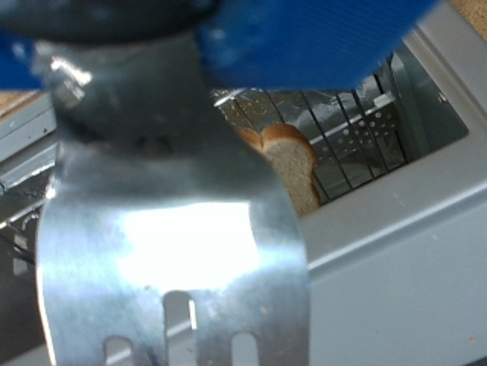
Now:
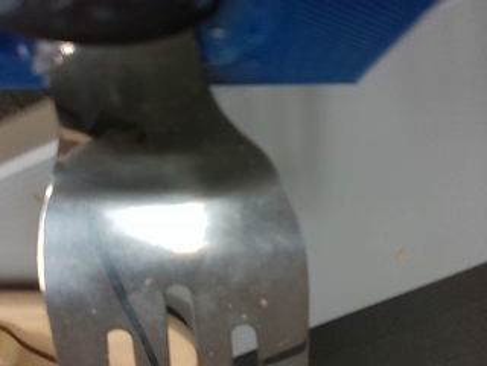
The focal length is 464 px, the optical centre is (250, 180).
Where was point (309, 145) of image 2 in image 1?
[403, 291]
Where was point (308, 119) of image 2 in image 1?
[404, 277]
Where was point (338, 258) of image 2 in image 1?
[420, 351]
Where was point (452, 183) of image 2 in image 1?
out of view
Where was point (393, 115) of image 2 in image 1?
[472, 263]
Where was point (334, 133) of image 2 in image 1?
[423, 281]
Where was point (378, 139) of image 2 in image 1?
[459, 279]
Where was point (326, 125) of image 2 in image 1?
[418, 278]
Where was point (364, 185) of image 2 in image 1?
[445, 306]
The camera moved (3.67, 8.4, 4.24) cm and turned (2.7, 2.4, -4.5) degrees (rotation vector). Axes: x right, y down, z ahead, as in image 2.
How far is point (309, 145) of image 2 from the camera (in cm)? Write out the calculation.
In image 1: (403, 291)
Lens distortion: small
With the camera's turn undone = (403, 291) rotated by (-2.7, -2.4, 4.5) degrees = (374, 324)
Shift in y = 324 - 145 = 179 px
Pixels from centre = 324 - 180 = 144 px
Depth = (focal length * move down - pixels from centre * move ahead) / shift = (464 * 8.4 - 144 * 4.24) / 179 = (3897.6 - 610.56) / 179 = 3287.04 / 179 = 18.4 cm
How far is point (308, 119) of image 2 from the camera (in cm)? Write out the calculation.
In image 1: (404, 277)
Lens distortion: small
With the camera's turn undone = (404, 277) rotated by (-2.7, -2.4, 4.5) degrees = (375, 310)
Shift in y = 310 - 119 = 191 px
Pixels from centre = 310 - 180 = 130 px
Depth = (focal length * move down - pixels from centre * move ahead) / shift = (464 * 8.4 - 130 * 4.24) / 191 = (3897.6 - 551.2) / 191 = 3346.4 / 191 = 17.5 cm
